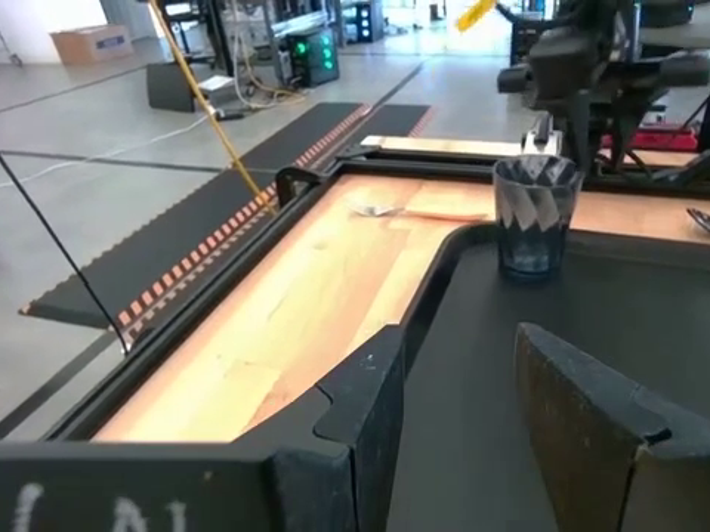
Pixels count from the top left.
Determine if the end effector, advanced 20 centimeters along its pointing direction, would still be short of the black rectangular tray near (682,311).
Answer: yep
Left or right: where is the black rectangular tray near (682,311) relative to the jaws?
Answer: right
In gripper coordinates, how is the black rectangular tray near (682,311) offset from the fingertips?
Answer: right by 25.0 centimeters / down by 14.0 centimeters / forward by 32.8 centimeters
